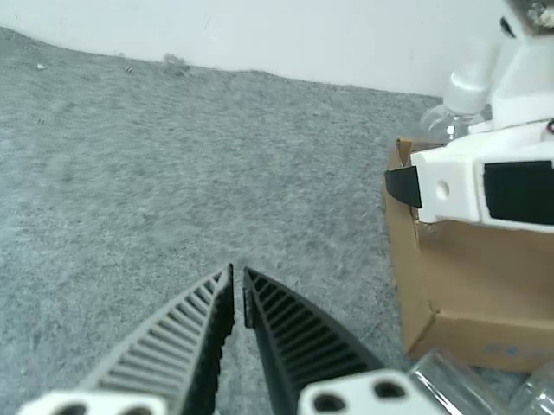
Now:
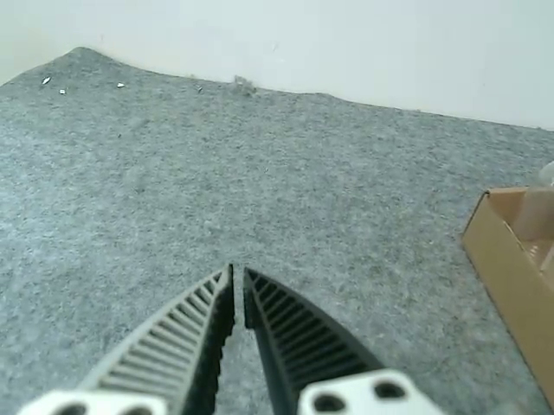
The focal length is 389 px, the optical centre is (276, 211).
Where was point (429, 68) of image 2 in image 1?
[360, 43]
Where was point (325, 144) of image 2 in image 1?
[260, 123]
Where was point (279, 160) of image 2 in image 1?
[214, 141]
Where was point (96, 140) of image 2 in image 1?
[15, 126]
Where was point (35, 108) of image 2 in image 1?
out of view
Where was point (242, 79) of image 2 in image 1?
[174, 58]
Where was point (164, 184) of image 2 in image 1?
[94, 171]
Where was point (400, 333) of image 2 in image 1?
[336, 304]
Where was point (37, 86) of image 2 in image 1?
out of view
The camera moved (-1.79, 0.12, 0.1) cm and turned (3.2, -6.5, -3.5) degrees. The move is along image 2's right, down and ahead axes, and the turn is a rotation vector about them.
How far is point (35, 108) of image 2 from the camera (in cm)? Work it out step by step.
Match in image 1: out of view, so can't triangulate
Depth ~ 50.2 cm
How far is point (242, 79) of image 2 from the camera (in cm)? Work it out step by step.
Match in image 1: (174, 58)
Lens distortion: small
Corrected for the turn = (174, 58) rotated by (-3.2, 6.5, 3.5) degrees = (230, 81)
Parallax in x = 230 - 242 = -12 px
Pixels from centre = 230 - 276 = -46 px
Depth = (focal length * move right - pixels from centre * move ahead) / parallax = (389 * (-1.79) - (-46) * 0.1) / (-12) = (-696.31 - (-4.6)) / (-12) = -691.71 / (-12) = 57.6 cm
